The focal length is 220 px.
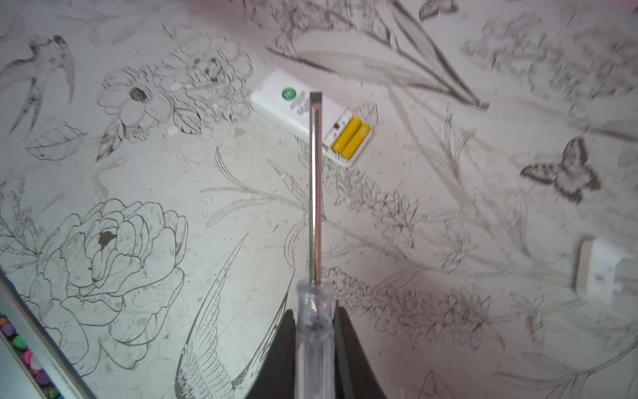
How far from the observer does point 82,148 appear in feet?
0.77

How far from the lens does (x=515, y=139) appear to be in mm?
246

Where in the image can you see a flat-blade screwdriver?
(316,194)

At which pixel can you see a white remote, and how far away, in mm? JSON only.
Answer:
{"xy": [293, 100], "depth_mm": 235}

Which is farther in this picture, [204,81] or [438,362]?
[204,81]

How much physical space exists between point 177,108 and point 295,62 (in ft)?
0.48

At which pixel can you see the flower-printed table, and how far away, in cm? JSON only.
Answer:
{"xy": [449, 328], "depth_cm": 18.8}

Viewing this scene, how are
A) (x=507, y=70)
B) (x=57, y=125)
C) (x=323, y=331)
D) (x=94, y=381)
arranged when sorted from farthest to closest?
(x=507, y=70)
(x=57, y=125)
(x=94, y=381)
(x=323, y=331)

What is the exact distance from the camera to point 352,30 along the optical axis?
0.29m

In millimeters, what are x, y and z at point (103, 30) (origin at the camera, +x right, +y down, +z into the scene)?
(-269, -198, 289)

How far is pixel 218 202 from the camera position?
21.9 cm

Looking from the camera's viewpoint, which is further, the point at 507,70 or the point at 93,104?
the point at 507,70

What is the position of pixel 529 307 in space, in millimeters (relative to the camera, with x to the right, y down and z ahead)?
(187, 91, 194)

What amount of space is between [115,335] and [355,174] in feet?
0.80

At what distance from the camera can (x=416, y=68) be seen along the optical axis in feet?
0.91

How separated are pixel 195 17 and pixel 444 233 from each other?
387 mm

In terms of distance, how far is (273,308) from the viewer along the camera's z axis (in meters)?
0.19

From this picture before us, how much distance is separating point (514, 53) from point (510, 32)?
0.04 meters

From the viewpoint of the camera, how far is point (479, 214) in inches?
8.63

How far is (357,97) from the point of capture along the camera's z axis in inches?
10.28
